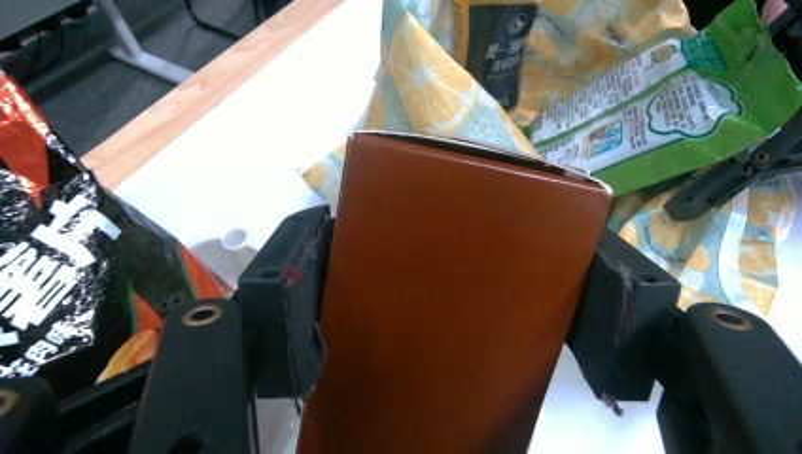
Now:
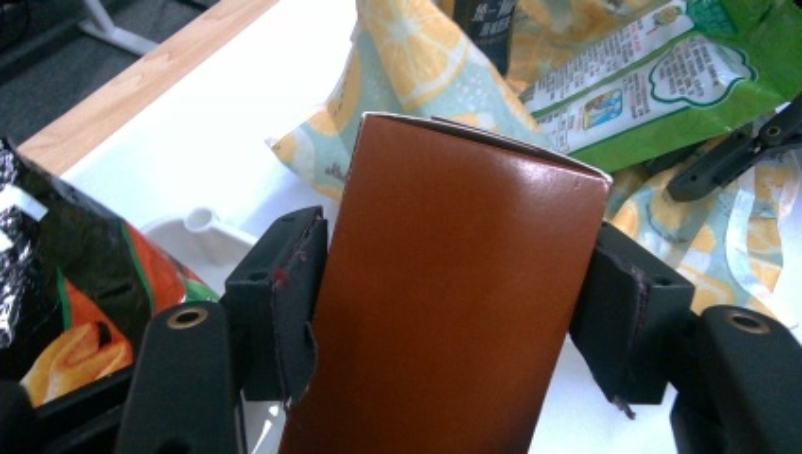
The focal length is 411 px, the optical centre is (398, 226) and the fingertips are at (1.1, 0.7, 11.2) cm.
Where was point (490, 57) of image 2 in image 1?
[500, 96]
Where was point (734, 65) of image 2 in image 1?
[723, 100]
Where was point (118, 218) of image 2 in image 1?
[172, 238]
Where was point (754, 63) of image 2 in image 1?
[742, 99]
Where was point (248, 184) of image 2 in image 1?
[278, 206]
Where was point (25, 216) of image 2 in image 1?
[104, 236]
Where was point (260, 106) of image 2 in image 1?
[286, 134]
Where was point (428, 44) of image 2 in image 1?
[444, 89]
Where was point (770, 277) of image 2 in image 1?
[766, 297]
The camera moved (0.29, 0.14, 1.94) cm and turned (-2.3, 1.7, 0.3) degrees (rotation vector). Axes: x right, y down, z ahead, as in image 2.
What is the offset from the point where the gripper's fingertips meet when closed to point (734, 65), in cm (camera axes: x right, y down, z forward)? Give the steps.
Same point in image 1: (723, 100)
Lens distortion: small
With the camera's turn undone = (723, 100) rotated by (2.3, -1.7, -0.3) degrees = (707, 83)
Parallax in x = 707 − 734 = -27 px
Pixels from centre = 707 − 398 = 309 px
Depth = (focal length × move right − pixels from centre × move ahead) / parallax = (411 × 0.29 − 309 × 1.94) / (-27) = (119.19 − 599.46) / (-27) = -480.27 / (-27) = 17.8 cm
Right of the camera ≈ 14.7 cm
Down from the camera ≈ -7.1 cm
Offset = (right, down, depth) − fingertips = (14.7, -7.1, 17.8) − (1.1, 0.7, 11.2) = (13.6, -7.8, 6.6) cm
Between the fingers? no
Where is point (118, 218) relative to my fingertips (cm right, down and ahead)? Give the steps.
Same point in image 1: (172, 238)
Lens distortion: small
With the camera's turn undone = (172, 238) rotated by (2.3, -1.7, -0.3) degrees = (156, 223)
Parallax in x = 156 − 118 = 38 px
Pixels from centre = 156 − 398 = -242 px
Depth = (focal length × move right − pixels from centre × move ahead) / parallax = (411 × 0.29 − (-242) × 1.94) / 38 = (119.19 − (-469.48)) / 38 = 588.67 / 38 = 15.5 cm
Right of the camera = (x − centre x) × depth / focal length = (118 − 398) × 15.5 / 411 = -10.6 cm
Down from the camera = (y − centre y) × depth / focal length = (218 − 226) × 15.5 / 411 = -0.3 cm
Offset = (right, down, depth) − fingertips = (-10.6, -0.3, 15.5) − (1.1, 0.7, 11.2) = (-11.7, -1.0, 4.3) cm
Between the fingers? no
